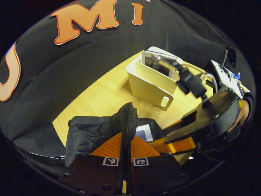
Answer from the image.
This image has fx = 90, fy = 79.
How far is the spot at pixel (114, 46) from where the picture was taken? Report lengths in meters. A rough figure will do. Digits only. 0.49
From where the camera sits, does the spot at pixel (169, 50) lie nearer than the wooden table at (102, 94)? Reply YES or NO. NO.
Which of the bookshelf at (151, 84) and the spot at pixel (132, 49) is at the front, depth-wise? bookshelf at (151, 84)
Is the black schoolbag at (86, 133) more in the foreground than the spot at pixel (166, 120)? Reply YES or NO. YES.
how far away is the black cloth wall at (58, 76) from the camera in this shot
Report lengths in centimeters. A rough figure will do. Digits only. 32
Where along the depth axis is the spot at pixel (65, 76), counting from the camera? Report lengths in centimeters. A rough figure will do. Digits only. 36
